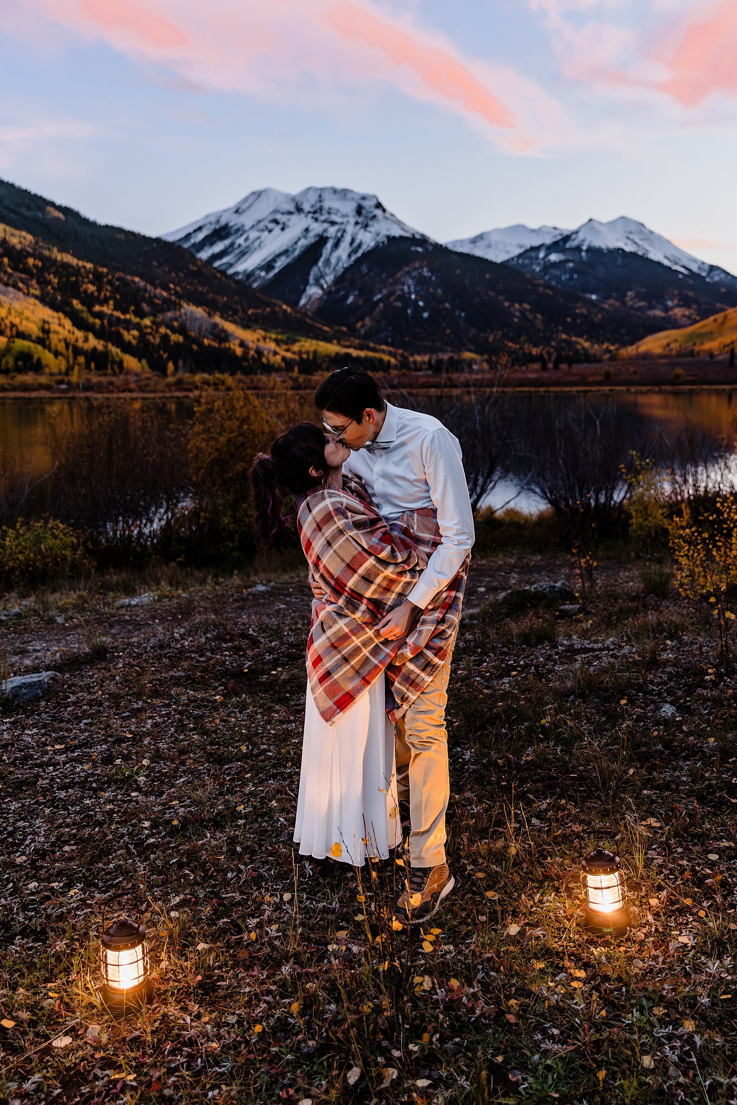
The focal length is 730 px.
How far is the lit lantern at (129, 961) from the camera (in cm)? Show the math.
Opposite edges: (119, 919), (129, 1012)
Actual span ≈ 36.1 cm
Span in pixels = sqrt((129 - 119)^2 + (1012 - 919)^2) = 94 px
Depth = focal length * actual span / span in pixels = 730 * 36.1 / 94 = 280.4 cm
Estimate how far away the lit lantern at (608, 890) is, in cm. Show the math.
Opposite edges: (600, 847), (606, 931)
Actual span ≈ 35.0 cm
Span in pixels = sqrt((606 - 600)^2 + (931 - 847)^2) = 84 px
Depth = focal length * actual span / span in pixels = 730 * 35.0 / 84 = 304.2 cm
